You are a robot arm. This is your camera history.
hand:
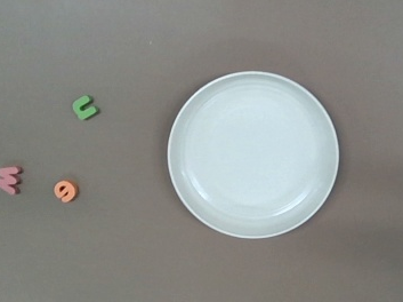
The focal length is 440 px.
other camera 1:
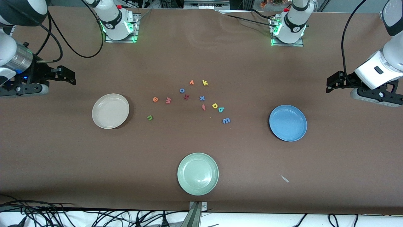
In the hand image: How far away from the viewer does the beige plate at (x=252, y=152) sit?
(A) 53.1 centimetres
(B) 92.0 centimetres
A
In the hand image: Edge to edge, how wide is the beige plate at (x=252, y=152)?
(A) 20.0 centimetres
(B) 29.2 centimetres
A
